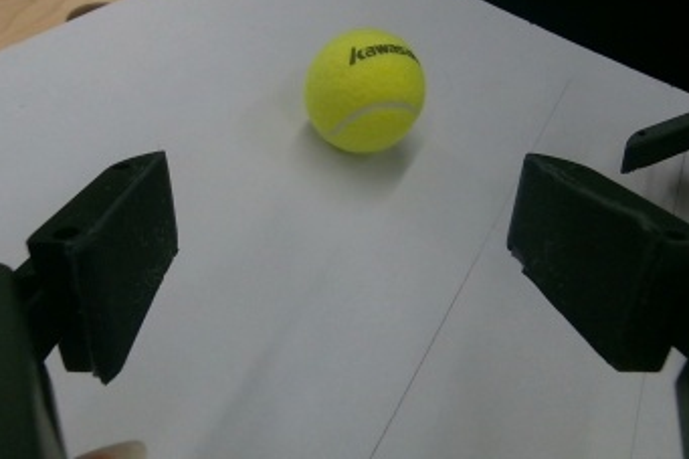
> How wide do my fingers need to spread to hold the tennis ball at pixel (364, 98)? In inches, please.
2.4in
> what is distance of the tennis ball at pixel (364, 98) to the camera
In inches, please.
8.6in
